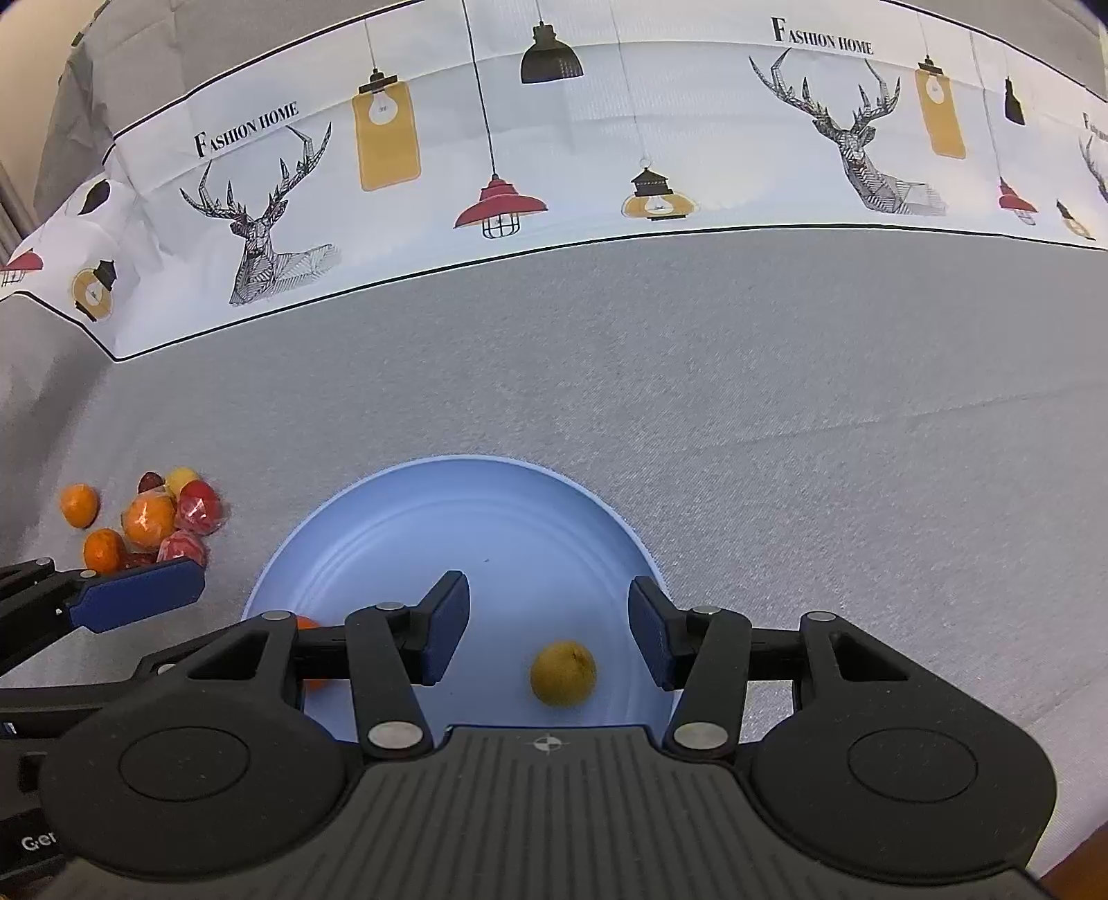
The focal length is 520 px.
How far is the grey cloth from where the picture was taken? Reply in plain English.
Measured from the camera, the grey cloth is 26.5 centimetres away.

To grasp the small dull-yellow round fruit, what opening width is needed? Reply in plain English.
Width-wise, the small dull-yellow round fruit comes in at 2.7 centimetres.

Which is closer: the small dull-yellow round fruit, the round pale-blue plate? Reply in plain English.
Between the small dull-yellow round fruit and the round pale-blue plate, the one more in the foreground is the small dull-yellow round fruit.

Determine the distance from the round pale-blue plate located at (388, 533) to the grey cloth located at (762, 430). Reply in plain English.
The round pale-blue plate and the grey cloth sit about 20.3 centimetres from each other.

